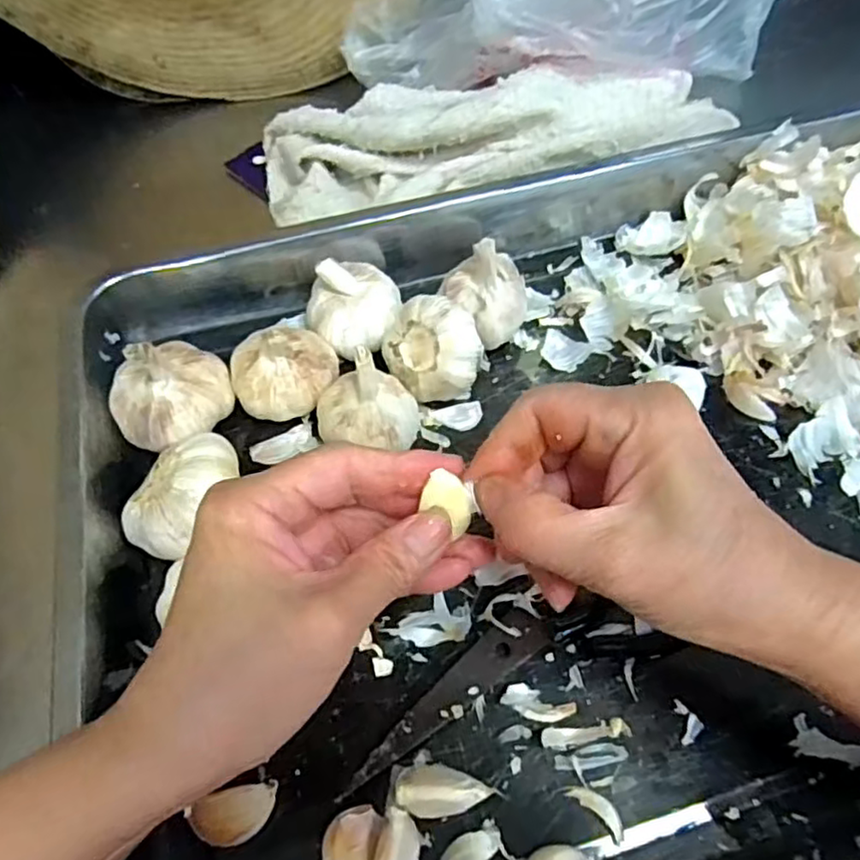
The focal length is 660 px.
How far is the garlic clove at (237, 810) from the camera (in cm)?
26.6
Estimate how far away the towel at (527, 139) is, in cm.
47.1
